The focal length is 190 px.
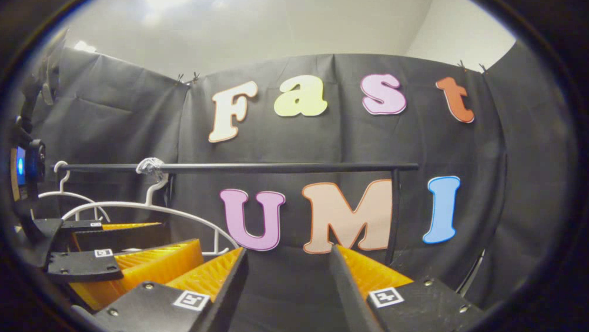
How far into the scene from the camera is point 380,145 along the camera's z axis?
2.165 feet

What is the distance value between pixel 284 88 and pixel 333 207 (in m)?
0.65

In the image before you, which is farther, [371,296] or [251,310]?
[251,310]

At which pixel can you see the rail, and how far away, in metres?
(263, 168), 0.310 metres

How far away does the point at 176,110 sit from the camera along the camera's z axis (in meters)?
0.98

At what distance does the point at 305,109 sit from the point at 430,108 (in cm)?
56.5

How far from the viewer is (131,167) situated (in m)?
0.26

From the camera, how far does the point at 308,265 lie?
645mm

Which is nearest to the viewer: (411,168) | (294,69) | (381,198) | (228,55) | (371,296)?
(371,296)

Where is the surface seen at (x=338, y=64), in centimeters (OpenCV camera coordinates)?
(22.3, -57.7, 79.5)

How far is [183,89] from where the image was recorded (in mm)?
1056

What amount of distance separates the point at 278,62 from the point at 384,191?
90.4 cm

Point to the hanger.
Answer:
[146,206]

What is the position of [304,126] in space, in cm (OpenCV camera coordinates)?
(4.3, -18.6, 75.6)

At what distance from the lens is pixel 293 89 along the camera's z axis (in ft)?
2.70

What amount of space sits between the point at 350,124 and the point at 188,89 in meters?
1.12

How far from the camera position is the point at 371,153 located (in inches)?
26.11

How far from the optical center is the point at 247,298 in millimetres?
676

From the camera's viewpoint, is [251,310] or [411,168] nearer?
[411,168]
